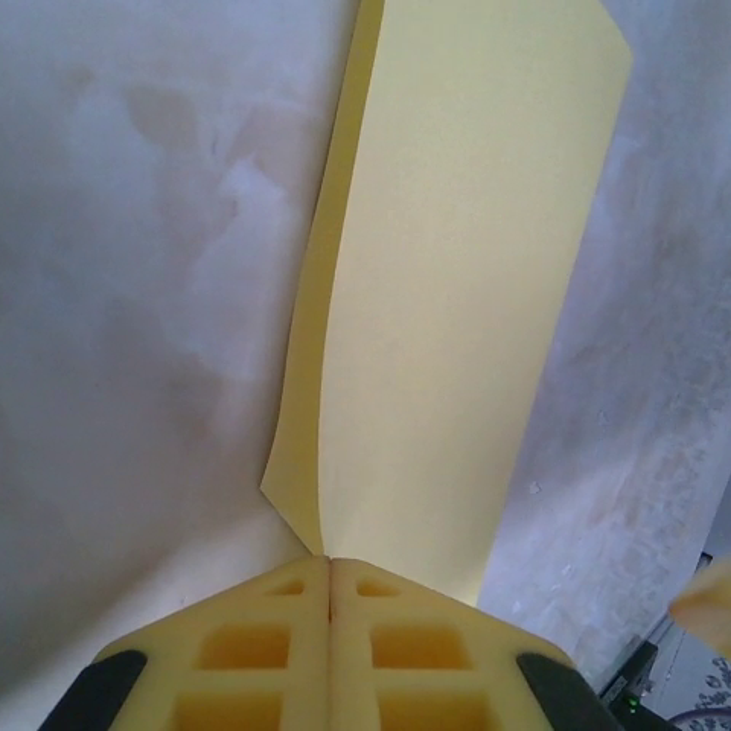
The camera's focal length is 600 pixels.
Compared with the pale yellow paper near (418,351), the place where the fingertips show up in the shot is lower.
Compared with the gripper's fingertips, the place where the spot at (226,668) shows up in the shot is lower.
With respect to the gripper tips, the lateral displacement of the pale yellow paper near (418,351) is 0.7 in to the right.
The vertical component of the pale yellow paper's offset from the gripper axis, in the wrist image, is 0.9 in up.
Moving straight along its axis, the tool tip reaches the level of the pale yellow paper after 1.6 in.
